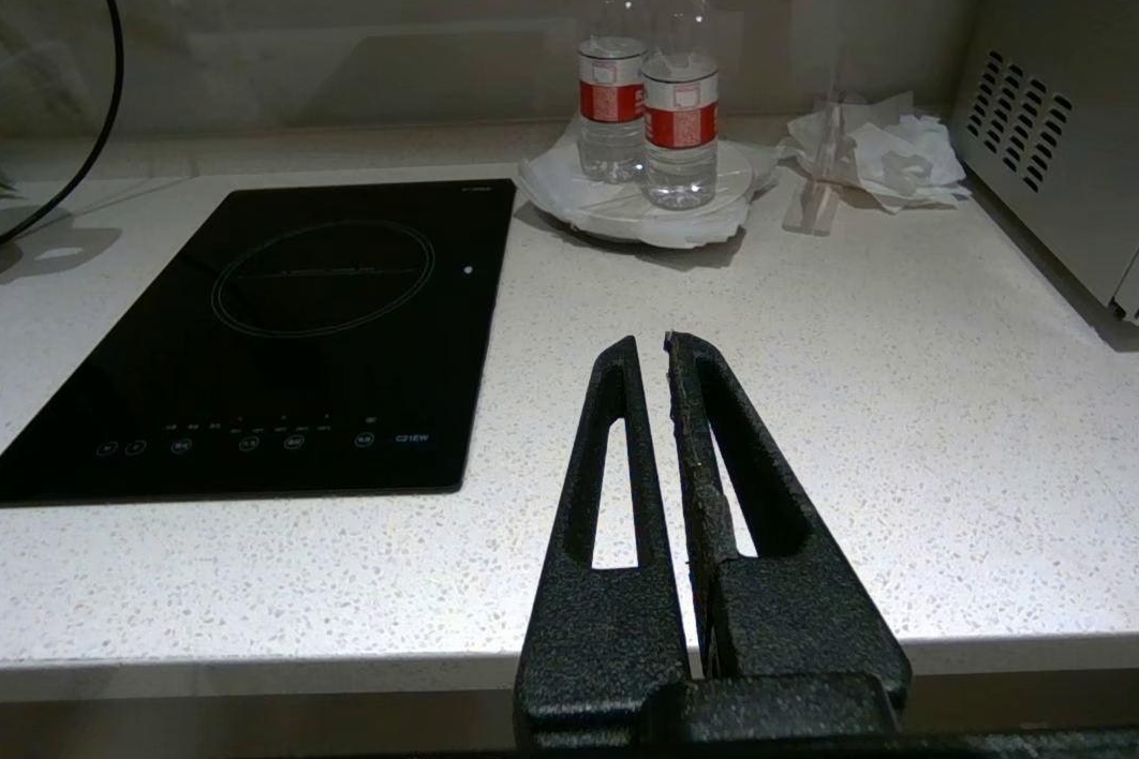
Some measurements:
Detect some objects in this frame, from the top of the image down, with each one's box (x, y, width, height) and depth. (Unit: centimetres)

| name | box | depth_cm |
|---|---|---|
| crumpled white tissue | [785, 92, 186, 120] | 67.8 |
| crumpled white tissue | [515, 118, 264, 131] | 66.1 |

